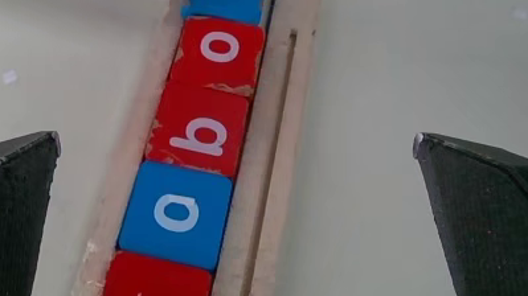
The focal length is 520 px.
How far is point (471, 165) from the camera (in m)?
0.081
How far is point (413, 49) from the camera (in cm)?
20.9
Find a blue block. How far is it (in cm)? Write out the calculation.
Pixel: (174, 222)
Endpoints: (130, 202), (224, 225)
Size in pixels = sqrt((224 - 130)^2 + (225 - 202)^2) = 97 px
Physical size ≈ 3.0 cm
Depth = focal length * physical size / size in pixels = 520 * 3.0 / 97 = 16.1 cm
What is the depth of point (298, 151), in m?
0.186
